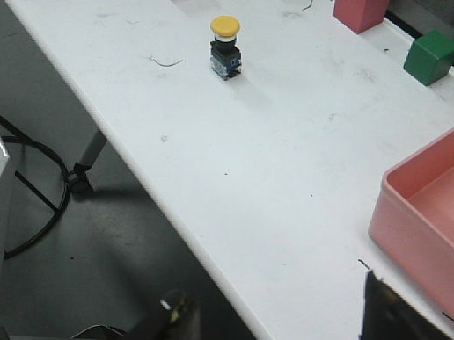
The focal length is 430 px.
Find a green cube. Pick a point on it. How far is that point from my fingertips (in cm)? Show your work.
Where the fingertips would meet: at (281, 319), depth: about 11.7 cm
Green cube: at (432, 54), depth: about 58.8 cm
Forward = object depth - fingertip depth = 58.8 - 11.7 = 47.1 cm
Right of the fingertips: about 21.6 cm
Down from the fingertips: about -22.8 cm
Distance = sqrt(forward^2 + right^2 + down^2) = sqrt(47.1^2 + 21.6^2 + (-22.8)^2) = 56.6 cm
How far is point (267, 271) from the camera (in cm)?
45.3
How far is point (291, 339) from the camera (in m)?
0.415
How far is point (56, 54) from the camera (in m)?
0.608
